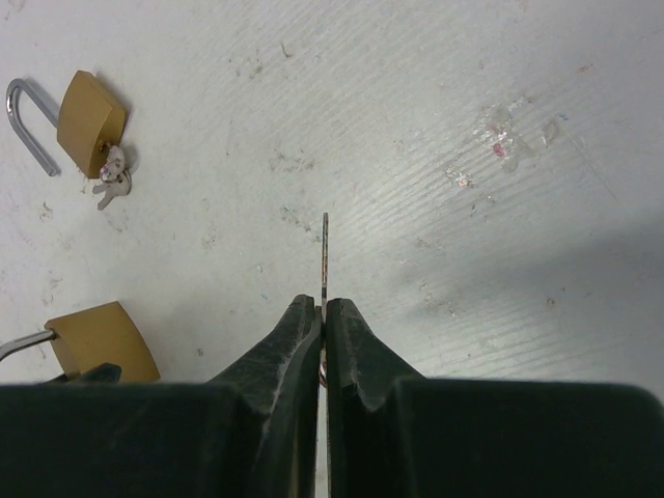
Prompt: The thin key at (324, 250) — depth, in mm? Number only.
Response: 237

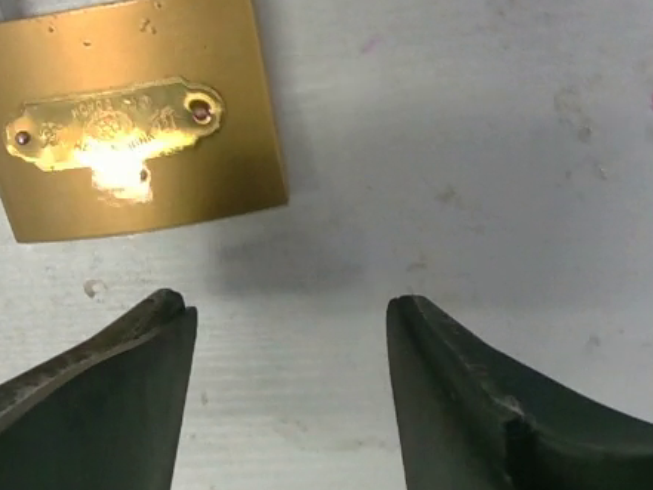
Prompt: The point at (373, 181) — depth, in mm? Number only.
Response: 159

